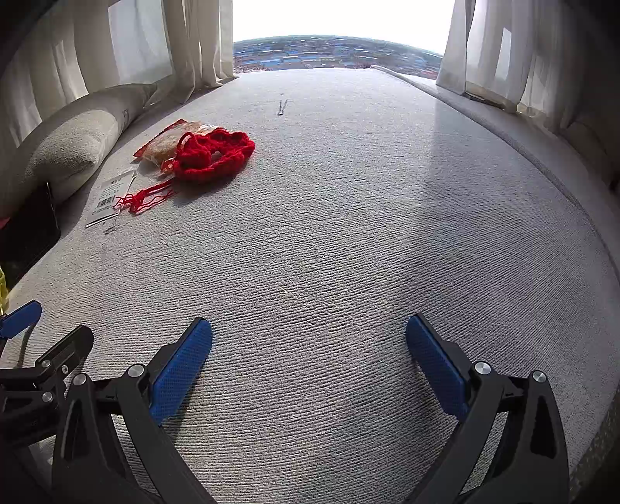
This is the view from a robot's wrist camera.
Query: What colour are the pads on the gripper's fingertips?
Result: Blue.
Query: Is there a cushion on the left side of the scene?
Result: Yes, there is.
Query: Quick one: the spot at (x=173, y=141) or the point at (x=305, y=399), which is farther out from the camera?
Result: the spot at (x=173, y=141)
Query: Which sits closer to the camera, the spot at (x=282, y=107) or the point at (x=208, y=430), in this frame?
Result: the point at (x=208, y=430)
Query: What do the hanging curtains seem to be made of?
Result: They seem to be made of a thin, sheer fabric.
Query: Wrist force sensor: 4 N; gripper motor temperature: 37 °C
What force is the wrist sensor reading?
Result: 4 N.
